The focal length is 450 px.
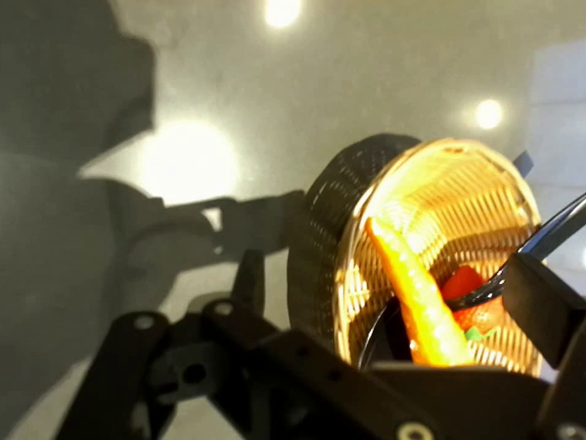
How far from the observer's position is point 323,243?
30.1 cm

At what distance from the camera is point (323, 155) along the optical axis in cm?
29.0

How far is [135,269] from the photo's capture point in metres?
0.26

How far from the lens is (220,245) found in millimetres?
275

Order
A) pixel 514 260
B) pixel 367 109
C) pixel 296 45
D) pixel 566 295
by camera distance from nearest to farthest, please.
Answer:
pixel 566 295 < pixel 514 260 < pixel 296 45 < pixel 367 109

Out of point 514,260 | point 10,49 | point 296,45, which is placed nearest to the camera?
point 514,260

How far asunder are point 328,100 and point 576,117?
0.23m

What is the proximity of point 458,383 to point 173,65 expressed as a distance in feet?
0.72

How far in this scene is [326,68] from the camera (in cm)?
28.1

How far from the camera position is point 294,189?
0.29m

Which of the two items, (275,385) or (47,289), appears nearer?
(275,385)

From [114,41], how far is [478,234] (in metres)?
0.25

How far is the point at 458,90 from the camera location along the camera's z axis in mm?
322

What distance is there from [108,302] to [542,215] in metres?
0.34

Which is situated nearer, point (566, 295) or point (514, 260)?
point (566, 295)

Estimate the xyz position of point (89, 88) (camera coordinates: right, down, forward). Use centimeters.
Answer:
(-10.5, -6.8, 23.5)

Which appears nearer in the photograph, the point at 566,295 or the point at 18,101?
the point at 566,295

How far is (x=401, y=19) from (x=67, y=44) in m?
0.20

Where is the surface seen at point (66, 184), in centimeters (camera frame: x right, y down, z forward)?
(-11.9, -1.9, 23.9)

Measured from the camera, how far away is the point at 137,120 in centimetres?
24.6

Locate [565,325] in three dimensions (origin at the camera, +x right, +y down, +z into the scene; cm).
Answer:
(7.6, 3.0, 12.4)

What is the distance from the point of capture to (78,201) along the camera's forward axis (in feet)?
0.80

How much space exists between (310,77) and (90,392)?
233 millimetres
